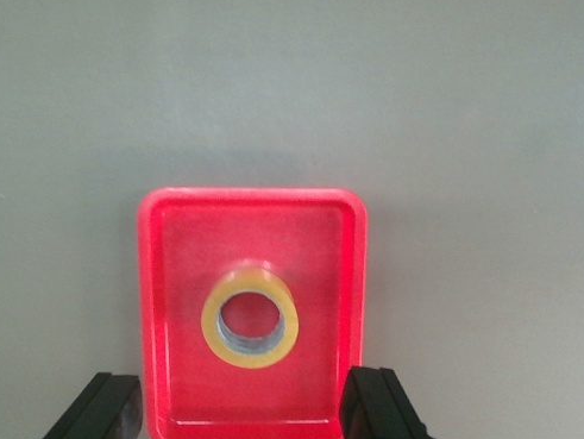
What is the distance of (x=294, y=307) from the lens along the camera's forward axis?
0.533m

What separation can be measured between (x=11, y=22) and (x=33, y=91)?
0.256 feet

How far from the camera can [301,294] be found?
574mm

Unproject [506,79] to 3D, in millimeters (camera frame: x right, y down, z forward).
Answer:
(252, -165, 554)

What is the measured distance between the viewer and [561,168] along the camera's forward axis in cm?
57.3

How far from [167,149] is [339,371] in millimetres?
351

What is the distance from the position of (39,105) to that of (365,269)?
43.4 cm

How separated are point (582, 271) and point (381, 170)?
292mm

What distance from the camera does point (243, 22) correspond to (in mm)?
527

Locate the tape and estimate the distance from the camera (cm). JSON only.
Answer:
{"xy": [249, 327], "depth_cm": 57.6}

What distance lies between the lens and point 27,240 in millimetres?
544

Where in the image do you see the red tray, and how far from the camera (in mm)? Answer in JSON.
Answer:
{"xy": [158, 303], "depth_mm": 552}

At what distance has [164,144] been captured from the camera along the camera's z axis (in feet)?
1.769

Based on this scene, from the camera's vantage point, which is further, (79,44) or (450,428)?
(450,428)

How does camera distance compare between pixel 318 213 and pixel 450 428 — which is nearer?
pixel 318 213

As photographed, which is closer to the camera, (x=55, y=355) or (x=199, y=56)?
(x=199, y=56)

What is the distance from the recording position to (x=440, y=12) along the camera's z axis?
1.770 feet

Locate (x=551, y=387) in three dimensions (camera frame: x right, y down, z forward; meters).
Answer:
(0.344, 0.223, 0.613)

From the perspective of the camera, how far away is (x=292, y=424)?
59.4cm
